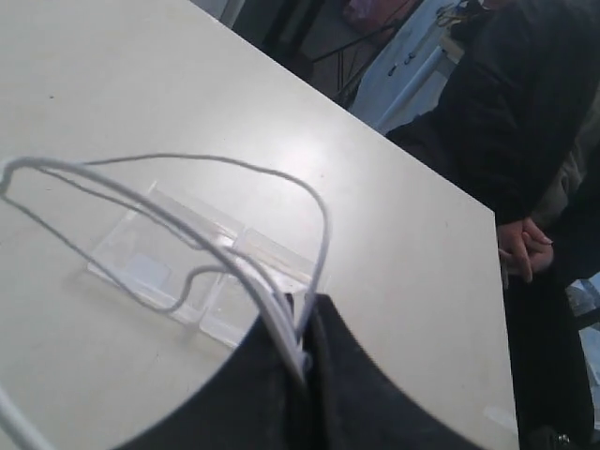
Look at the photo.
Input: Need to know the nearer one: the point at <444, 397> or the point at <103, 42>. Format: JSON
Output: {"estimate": "point at <444, 397>"}
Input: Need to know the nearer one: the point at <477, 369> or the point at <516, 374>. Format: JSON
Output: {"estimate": "point at <477, 369>"}
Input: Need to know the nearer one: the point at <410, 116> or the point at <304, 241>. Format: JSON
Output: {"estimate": "point at <304, 241>"}
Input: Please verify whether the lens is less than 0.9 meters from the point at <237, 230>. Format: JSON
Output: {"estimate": true}
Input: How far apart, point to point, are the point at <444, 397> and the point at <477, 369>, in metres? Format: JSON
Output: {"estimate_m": 0.07}
